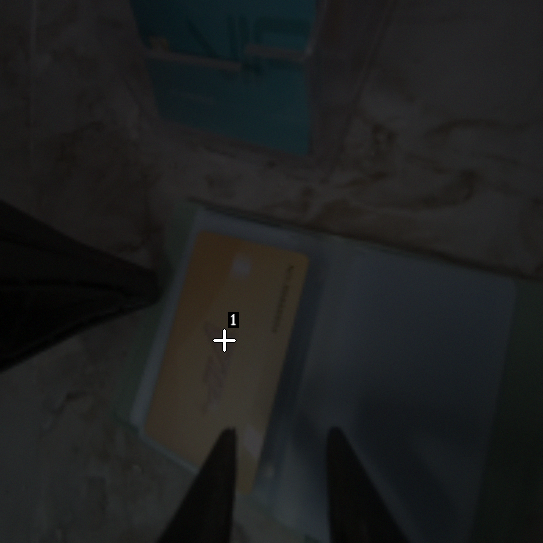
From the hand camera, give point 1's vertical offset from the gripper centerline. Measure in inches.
0.3 up

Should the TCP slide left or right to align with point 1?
left

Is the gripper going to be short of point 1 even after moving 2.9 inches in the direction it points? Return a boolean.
False

